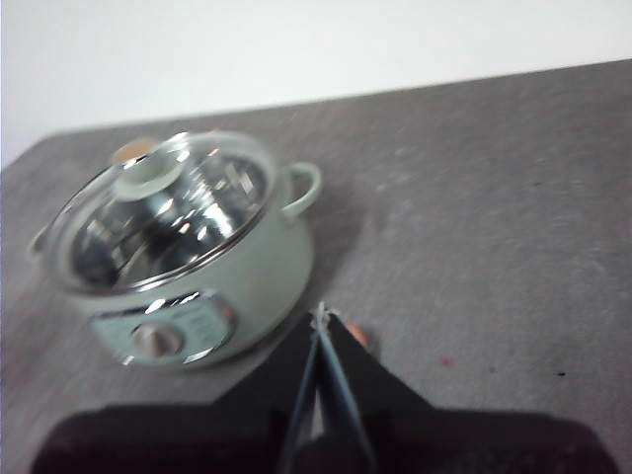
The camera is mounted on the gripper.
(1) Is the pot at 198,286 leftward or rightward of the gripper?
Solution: Left.
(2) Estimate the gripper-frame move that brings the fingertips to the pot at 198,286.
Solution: 10.0cm to the left, 9.5cm down, 20.3cm forward.
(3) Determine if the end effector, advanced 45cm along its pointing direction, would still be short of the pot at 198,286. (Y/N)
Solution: N.
